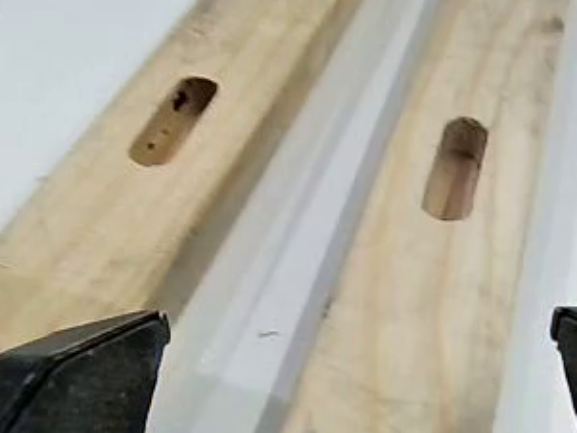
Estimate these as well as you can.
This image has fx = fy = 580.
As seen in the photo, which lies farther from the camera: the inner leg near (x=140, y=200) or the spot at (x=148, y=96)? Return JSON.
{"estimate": "spot at (x=148, y=96)"}
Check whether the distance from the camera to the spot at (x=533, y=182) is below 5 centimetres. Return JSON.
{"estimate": false}
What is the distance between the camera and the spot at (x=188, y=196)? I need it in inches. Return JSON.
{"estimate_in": 5.1}
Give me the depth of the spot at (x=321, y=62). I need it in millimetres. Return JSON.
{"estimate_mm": 174}
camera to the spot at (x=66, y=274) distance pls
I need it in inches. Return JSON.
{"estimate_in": 4.8}
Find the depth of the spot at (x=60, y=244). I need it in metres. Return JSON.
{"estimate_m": 0.127}
